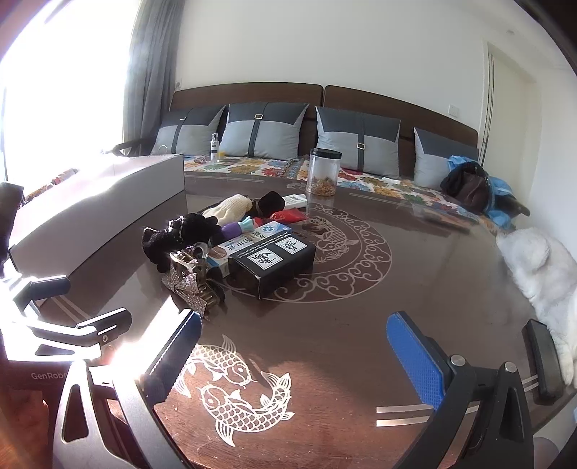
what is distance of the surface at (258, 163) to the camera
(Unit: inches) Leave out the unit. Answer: 46.2
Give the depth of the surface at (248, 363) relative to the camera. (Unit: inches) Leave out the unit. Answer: 7.0
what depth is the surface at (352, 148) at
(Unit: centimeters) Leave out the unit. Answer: 122.2
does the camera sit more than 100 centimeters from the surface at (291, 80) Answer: yes
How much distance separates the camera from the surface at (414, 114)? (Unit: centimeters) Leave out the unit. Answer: 120.7
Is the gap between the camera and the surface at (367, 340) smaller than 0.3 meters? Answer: yes
